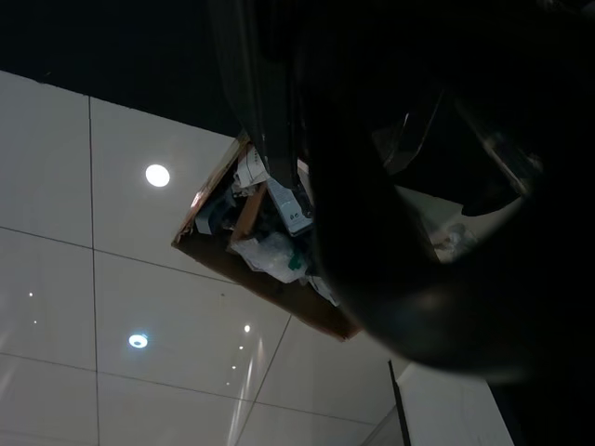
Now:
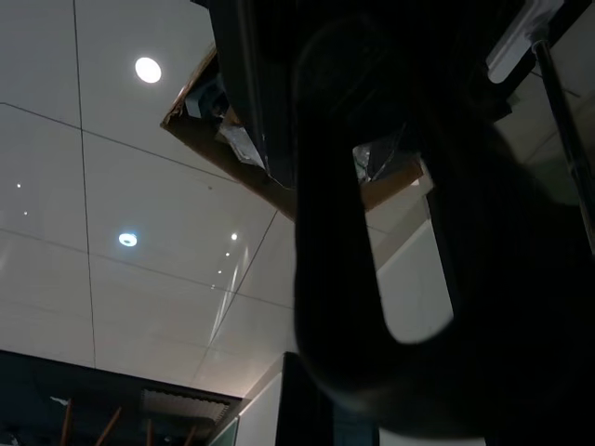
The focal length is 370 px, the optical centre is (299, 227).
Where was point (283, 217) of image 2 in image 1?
[298, 322]
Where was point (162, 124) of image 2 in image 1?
[173, 244]
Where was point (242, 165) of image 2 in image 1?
[254, 274]
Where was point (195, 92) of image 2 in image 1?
[205, 210]
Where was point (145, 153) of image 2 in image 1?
[155, 266]
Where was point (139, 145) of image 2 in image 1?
[150, 259]
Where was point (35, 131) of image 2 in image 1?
[47, 253]
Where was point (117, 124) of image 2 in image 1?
[127, 240]
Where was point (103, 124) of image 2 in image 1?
[114, 242]
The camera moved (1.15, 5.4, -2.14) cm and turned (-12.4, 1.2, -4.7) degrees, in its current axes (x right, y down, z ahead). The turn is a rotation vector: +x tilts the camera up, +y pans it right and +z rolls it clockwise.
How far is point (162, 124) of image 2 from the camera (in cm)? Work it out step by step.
Match in image 1: (173, 244)
Lens distortion: small
Corrected for the turn = (173, 244) rotated by (12.4, -1.2, 4.7) degrees = (164, 152)
Parallax in y = 152 - 124 = 28 px
Pixels from centre = 152 - 227 = -75 px
Depth = (focal length * move down - pixels from centre * move ahead) / parallax = (370 * 5.4 - (-75) * (-2.14)) / 28 = (1998 - 160.5) / 28 = 1837.5 / 28 = 65.6 cm
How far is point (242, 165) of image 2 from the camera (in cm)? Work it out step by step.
Match in image 1: (254, 274)
Lens distortion: small
Corrected for the turn = (254, 274) rotated by (12.4, -1.2, 4.7) degrees = (246, 190)
Parallax in y = 190 - 165 = 25 px
Pixels from centre = 190 - 227 = -37 px
Depth = (focal length * move down - pixels from centre * move ahead) / parallax = (370 * 5.4 - (-37) * (-2.14)) / 25 = (1998 - 79.18) / 25 = 1918.82 / 25 = 76.8 cm
